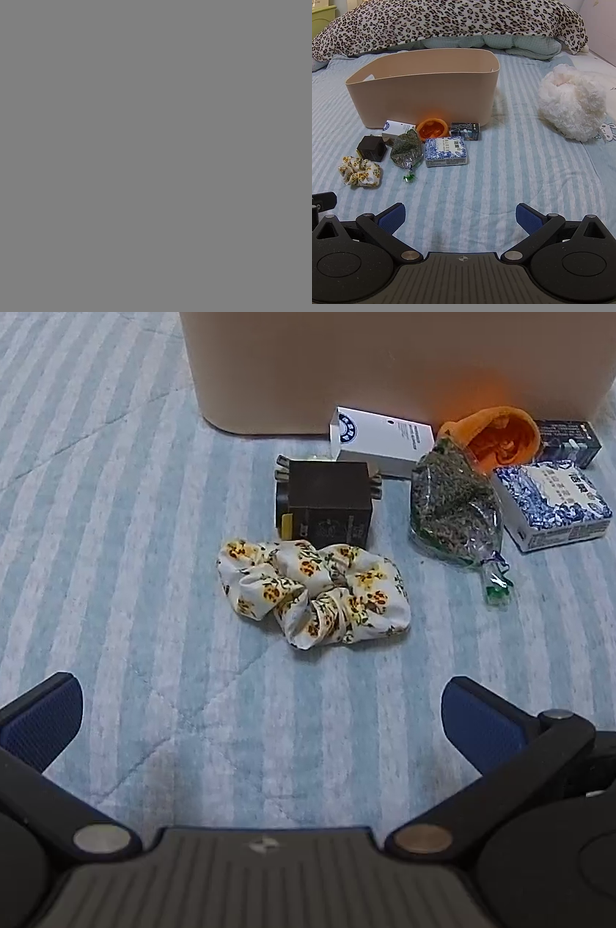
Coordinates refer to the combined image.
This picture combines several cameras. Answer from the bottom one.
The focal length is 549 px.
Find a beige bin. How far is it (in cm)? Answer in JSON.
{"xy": [402, 312], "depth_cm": 24.6}
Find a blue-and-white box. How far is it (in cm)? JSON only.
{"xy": [553, 505], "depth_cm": 26.0}
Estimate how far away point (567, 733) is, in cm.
8.3
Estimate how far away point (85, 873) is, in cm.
5.3
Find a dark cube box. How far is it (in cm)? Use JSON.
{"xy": [326, 505], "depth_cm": 24.8}
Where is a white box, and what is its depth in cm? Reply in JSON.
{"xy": [380, 435], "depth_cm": 29.0}
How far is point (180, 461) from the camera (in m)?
0.31
